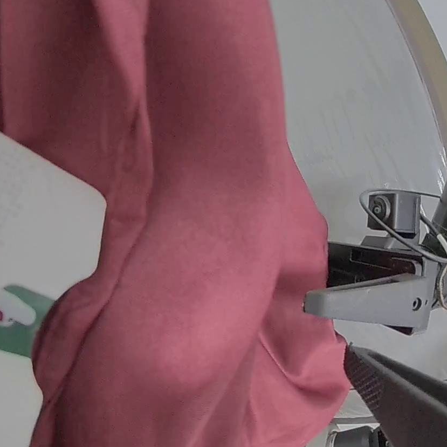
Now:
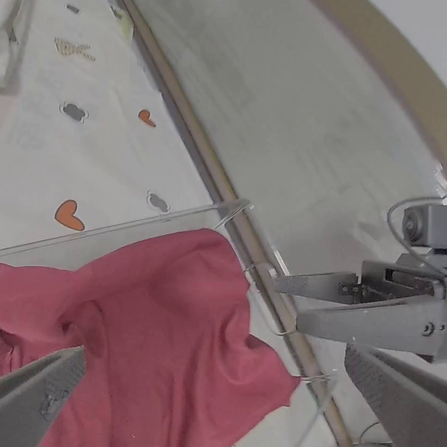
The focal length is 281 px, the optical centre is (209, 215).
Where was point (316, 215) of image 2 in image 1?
[315, 168]
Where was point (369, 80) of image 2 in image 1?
[405, 52]
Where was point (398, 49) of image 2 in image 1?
[430, 38]
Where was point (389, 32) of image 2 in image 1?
[425, 20]
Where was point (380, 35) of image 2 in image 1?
[419, 19]
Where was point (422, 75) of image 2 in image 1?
[445, 70]
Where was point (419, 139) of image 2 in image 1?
[437, 125]
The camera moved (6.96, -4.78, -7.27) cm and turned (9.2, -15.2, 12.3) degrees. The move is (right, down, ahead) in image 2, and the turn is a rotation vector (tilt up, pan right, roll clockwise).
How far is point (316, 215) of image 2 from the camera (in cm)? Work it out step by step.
Match in image 1: (315, 168)
Lens distortion: small
Without the rotation = (315, 168) rotated by (-9.2, 15.2, -12.3) degrees = (398, 177)
Shift in x = 398 - 316 = 82 px
Pixels from centre = 398 - 209 = 189 px
Depth = (focal length * move right - pixels from centre * move ahead) / shift = (281 * 6.96 - 189 * (-7.27)) / 82 = (1955.76 - (-1374.03)) / 82 = 3329.79 / 82 = 40.6 cm
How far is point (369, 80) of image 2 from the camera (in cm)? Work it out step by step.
Match in image 1: (405, 52)
Lens distortion: too large to triangulate
Depth: about 33.5 cm
